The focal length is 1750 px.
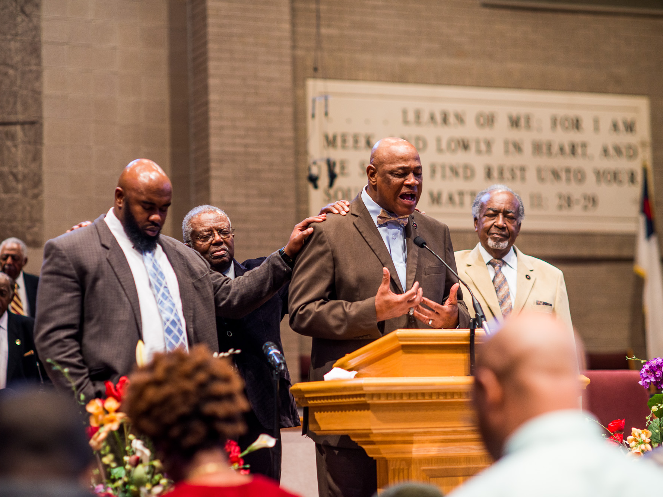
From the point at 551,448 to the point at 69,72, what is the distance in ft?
47.8

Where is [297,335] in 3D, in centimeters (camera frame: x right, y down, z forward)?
(-33, 83, 1658)

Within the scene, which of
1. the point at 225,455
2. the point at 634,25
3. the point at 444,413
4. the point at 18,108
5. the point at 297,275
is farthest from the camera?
the point at 634,25

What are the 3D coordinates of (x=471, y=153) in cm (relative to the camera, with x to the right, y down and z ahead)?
(146, -99, 1826)

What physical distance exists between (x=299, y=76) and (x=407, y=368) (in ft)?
39.8

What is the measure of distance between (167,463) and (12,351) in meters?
9.21

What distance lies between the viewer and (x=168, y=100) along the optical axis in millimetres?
17305

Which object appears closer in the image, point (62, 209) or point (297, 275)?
point (297, 275)

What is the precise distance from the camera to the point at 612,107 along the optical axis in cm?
1927

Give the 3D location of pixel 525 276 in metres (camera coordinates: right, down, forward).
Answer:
(0.96, 0.14, 8.64)

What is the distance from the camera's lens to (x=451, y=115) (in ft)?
59.9

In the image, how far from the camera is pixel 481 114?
1841 centimetres

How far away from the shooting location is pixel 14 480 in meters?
2.42

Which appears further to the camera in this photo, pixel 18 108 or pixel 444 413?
pixel 18 108

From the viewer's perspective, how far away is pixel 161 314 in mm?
5861

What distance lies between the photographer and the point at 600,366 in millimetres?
17983

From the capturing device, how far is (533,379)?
96.0 inches

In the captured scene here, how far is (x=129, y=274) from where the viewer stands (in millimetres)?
5856

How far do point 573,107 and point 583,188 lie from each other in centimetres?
89

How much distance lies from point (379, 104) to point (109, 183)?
2956 mm

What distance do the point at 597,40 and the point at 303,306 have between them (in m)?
13.6

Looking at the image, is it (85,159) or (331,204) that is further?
(85,159)

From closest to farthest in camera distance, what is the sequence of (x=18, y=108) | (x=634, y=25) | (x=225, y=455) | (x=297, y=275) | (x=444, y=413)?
(x=225, y=455)
(x=444, y=413)
(x=297, y=275)
(x=18, y=108)
(x=634, y=25)
